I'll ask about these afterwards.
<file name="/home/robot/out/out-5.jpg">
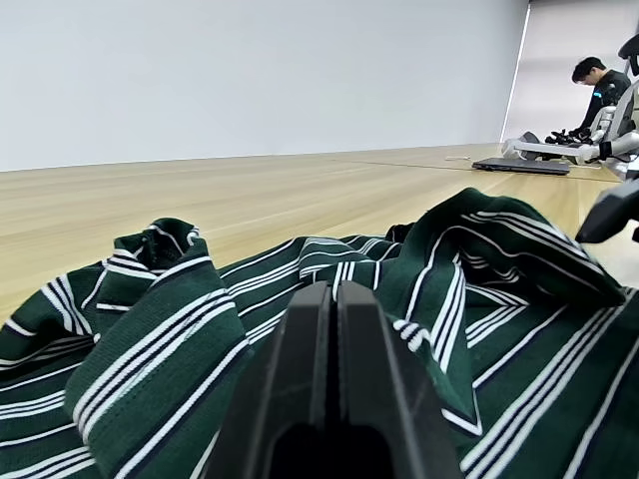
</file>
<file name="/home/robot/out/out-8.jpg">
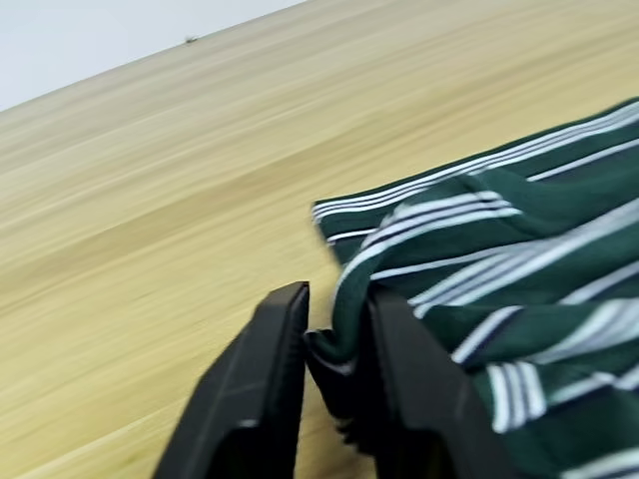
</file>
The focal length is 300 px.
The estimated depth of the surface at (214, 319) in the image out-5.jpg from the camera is 4.0 inches.
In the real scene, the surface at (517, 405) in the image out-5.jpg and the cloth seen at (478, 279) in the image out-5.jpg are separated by 3.6 inches, point to point.
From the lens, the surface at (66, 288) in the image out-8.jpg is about 6.6 inches away.
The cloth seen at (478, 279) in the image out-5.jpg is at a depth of 8.0 inches.
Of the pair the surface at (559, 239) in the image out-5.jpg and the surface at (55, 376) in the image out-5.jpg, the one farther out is the surface at (559, 239) in the image out-5.jpg.
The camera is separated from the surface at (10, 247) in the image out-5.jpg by 10.4 inches.
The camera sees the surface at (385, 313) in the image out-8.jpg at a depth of 2.9 inches.
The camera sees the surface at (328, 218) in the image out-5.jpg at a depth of 15.3 inches.
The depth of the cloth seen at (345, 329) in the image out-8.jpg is 3.3 inches.
